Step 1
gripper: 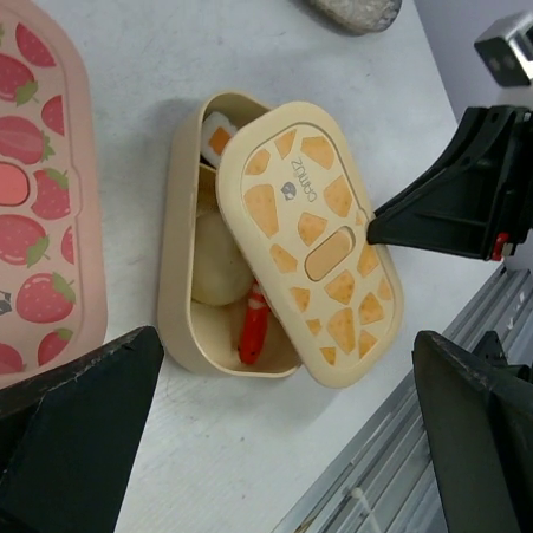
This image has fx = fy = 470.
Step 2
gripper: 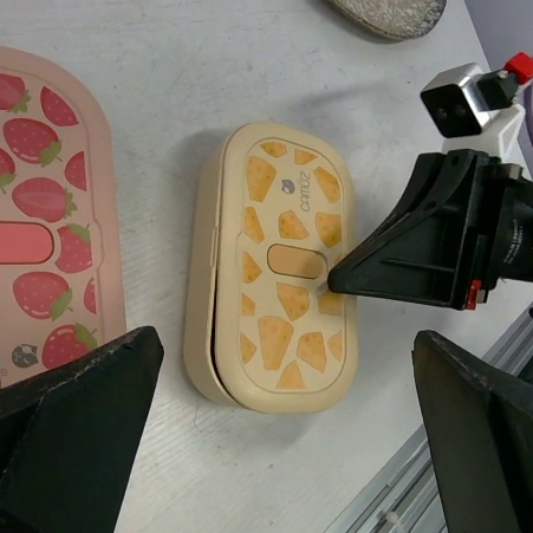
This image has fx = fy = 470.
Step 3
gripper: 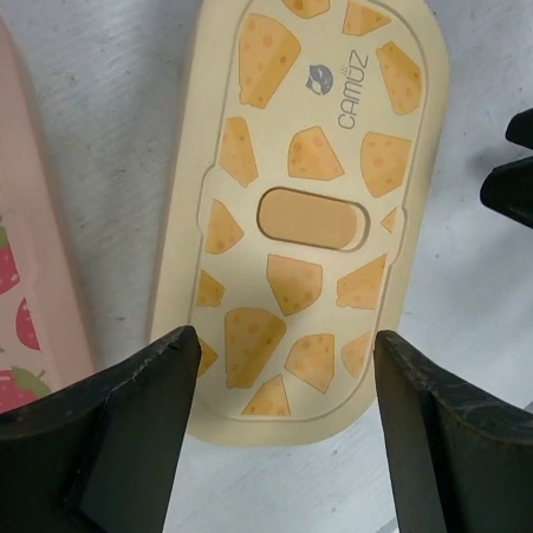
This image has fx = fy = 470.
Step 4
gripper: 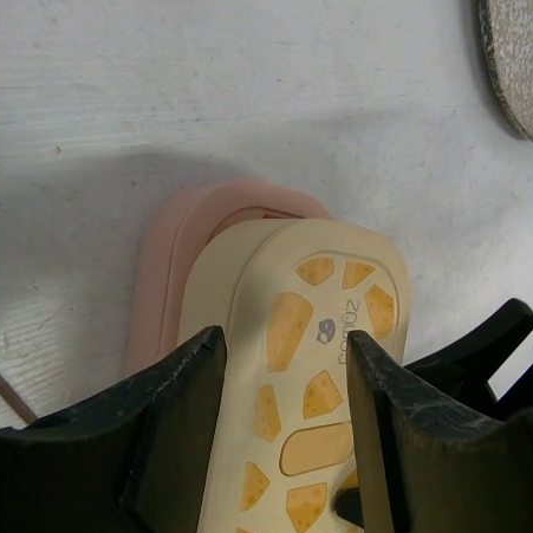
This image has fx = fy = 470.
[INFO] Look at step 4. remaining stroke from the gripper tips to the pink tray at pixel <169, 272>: 5 cm.
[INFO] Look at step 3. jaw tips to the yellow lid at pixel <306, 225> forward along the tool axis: 5 cm.
